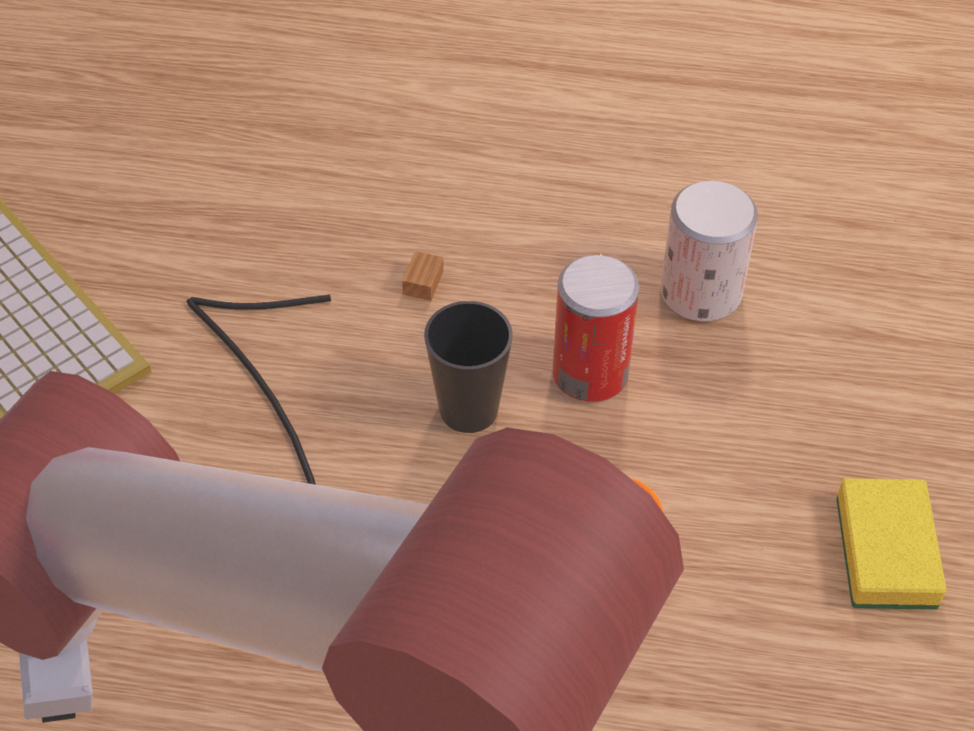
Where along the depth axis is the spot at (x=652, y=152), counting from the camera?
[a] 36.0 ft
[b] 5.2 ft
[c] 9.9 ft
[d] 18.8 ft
[b] 5.2 ft
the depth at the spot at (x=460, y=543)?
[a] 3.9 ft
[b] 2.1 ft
[b] 2.1 ft
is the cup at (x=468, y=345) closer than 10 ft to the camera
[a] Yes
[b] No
[a] Yes
